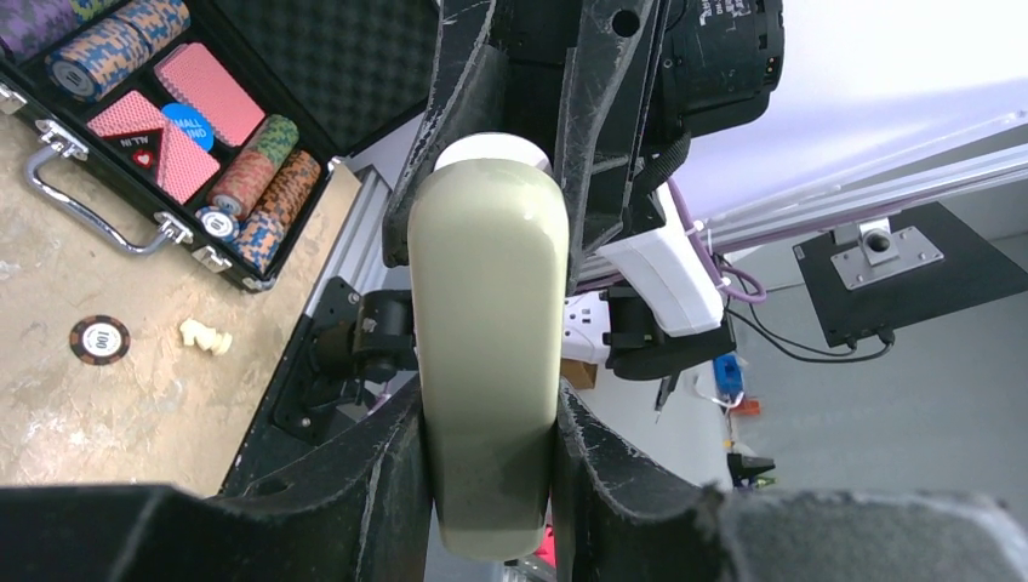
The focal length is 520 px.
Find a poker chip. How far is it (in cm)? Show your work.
Position in the image: (97, 338)
Edge pixels: (100, 315), (100, 365)
Apparent span = 365 − 315 = 50 px
Actual span ≈ 3.9 cm
Distance from the camera = focal length × actual span ÷ apparent span = 520 × 3.9 ÷ 50 = 40.6 cm
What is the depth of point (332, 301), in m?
0.63
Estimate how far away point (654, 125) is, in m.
0.27
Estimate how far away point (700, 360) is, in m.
0.49
